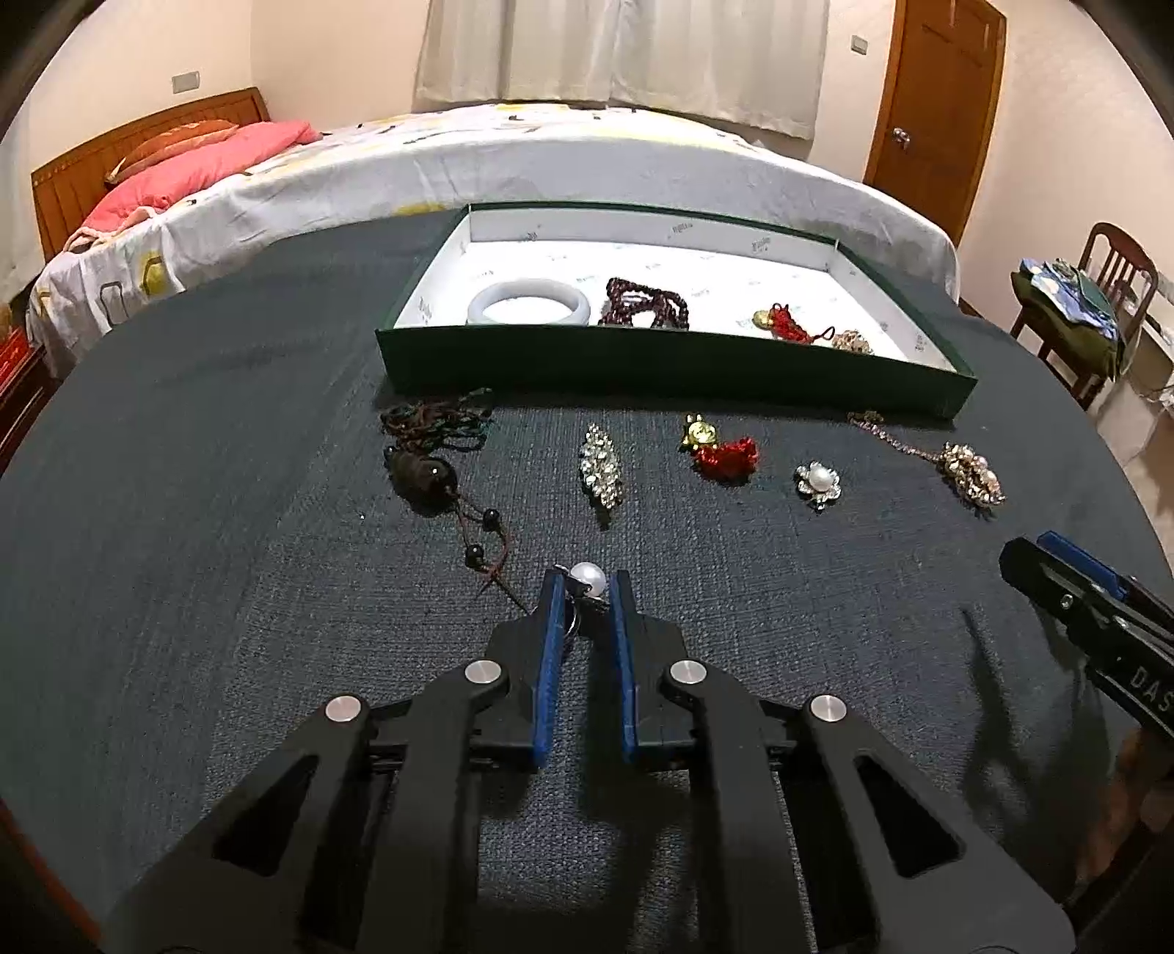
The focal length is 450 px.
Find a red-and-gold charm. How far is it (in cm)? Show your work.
Location: (723, 452)
Edges: (682, 436), (755, 469)
Span in pixels = sqrt((755 - 682)^2 + (469 - 436)^2) = 80 px
Real span: about 3.3 cm
Depth = focal length * real span / span in pixels = 450 * 3.3 / 80 = 18.6 cm
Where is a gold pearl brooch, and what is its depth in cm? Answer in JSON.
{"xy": [973, 474], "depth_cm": 17.4}
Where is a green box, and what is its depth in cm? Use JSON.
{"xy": [661, 368], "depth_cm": 19.1}
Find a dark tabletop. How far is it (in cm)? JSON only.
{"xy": [221, 588], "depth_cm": 12.3}
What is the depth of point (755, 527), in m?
0.159
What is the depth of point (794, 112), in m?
1.316
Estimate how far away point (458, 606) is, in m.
0.132
